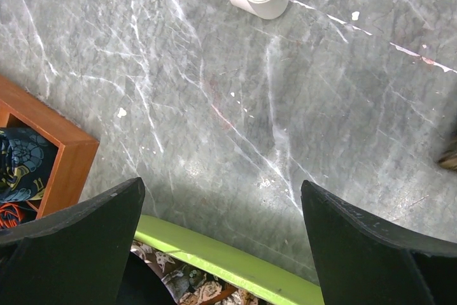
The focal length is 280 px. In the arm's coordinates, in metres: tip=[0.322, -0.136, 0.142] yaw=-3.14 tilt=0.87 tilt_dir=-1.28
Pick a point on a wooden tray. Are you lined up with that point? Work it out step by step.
Wooden tray: pixel (7, 100)
Where the gripper would land if lowered vertically: (269, 163)
Offset right in the picture: about -0.296 m
Offset up in the picture: about 0.065 m
Picture right, in the arm's axes = (cos(yaw), sin(yaw)) = (cos(-3.14), sin(-3.14)) = (-1.000, -0.002)
Picture up, in the arm's axes = (-sin(yaw), cos(yaw)) = (0.002, -1.000)
Move = offset right * picture right + offset up * picture up = -0.296 * (-1.000, -0.002) + 0.065 * (0.002, -1.000) = (0.296, -0.064) m
Goal = tip + move = (0.322, -0.136) + (0.296, -0.064) = (0.618, -0.200) m
Length of the move = sqrt(0.296^2 + (-0.064)^2) = 0.303 m
Lined up (within 0.02 m)? 0.303 >= 0.02, so no
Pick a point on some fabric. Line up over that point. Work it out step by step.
Fabric: pixel (196, 288)
Where the gripper would land if lowered vertically: (269, 163)
Offset right in the picture: about -0.044 m
Offset up in the picture: about -0.098 m
Picture right, in the arm's axes = (cos(yaw), sin(yaw)) = (cos(-3.14), sin(-3.14)) = (-1.000, -0.002)
Picture up, in the arm's axes = (-sin(yaw), cos(yaw)) = (0.002, -1.000)
Move = offset right * picture right + offset up * picture up = -0.044 * (-1.000, -0.002) + (-0.098) * (0.002, -1.000) = (0.044, 0.098) m
Goal = tip + move = (0.322, -0.136) + (0.044, 0.098) = (0.366, -0.038) m
Length of the move = sqrt(0.044^2 + 0.098^2) = 0.107 m
Lined up to begin with (within 0.02 m)? 0.107 >= 0.02, so no
